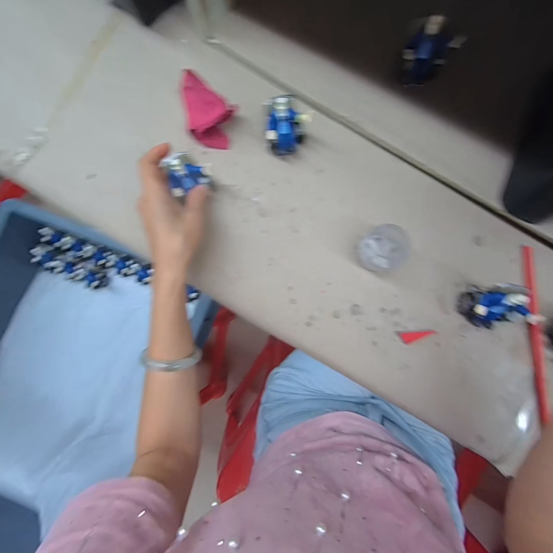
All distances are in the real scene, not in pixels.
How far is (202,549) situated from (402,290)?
312 millimetres

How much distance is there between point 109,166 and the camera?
0.381m

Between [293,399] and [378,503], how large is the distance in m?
0.216

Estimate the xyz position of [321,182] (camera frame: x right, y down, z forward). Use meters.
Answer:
(0.059, -0.123, 0.361)

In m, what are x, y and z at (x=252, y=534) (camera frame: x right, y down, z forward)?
(-0.017, 0.186, 0.199)

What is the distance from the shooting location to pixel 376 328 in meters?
0.342

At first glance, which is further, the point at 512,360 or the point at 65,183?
the point at 65,183

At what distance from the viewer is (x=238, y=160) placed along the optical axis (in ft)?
1.206

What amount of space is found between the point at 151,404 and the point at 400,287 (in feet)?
1.058

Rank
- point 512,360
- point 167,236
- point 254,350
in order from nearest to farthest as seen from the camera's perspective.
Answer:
point 167,236
point 512,360
point 254,350

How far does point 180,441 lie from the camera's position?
1.024 feet

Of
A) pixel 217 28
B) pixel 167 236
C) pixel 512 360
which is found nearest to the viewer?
pixel 167 236

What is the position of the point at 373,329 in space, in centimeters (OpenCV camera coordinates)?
(12.1, 6.6, 34.3)

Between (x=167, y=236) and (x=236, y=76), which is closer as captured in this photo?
(x=167, y=236)

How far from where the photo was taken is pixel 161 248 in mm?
292

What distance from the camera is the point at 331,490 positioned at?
0.835 ft

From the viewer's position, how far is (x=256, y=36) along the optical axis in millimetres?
367

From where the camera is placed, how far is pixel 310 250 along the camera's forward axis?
0.352 metres

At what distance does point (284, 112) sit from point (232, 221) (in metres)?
0.141

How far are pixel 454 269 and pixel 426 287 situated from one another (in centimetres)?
4.1

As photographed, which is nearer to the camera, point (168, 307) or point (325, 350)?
point (168, 307)

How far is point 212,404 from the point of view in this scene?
1029mm

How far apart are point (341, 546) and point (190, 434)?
19.0 cm
